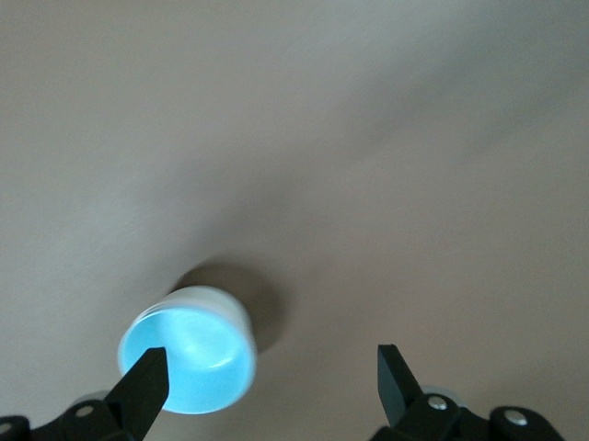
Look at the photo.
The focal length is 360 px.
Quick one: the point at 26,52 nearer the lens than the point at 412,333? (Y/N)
Y
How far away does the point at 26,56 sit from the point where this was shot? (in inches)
11.6
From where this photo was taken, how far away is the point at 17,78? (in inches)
11.8
